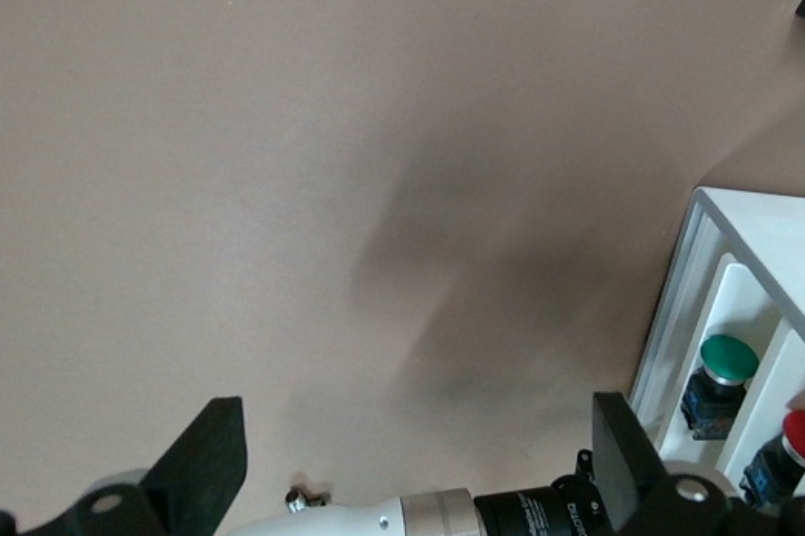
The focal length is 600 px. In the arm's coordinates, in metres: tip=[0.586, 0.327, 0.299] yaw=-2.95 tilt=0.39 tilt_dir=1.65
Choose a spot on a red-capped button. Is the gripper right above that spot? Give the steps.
Red-capped button: at (796, 438)
Where the gripper would land: (457, 69)
Offset right in the picture ~ 0.228 m
Offset up in the picture ~ -0.201 m
Picture right, in the arm's axes = (cos(yaw), sin(yaw)) = (cos(-2.95), sin(-2.95)) = (-0.982, -0.190)
Picture up, in the arm's axes = (-sin(yaw), cos(yaw)) = (0.190, -0.982)
Move = offset right * picture right + offset up * picture up = 0.228 * (-0.982, -0.190) + (-0.201) * (0.190, -0.982) = (-0.262, 0.154) m
Goal = tip + move = (0.586, 0.327) + (-0.262, 0.154) = (0.324, 0.481) m
Length of the move = sqrt((-0.262)**2 + 0.154**2) = 0.304 m
Lined up (within 0.02 m)? 0.304 >= 0.02, so no
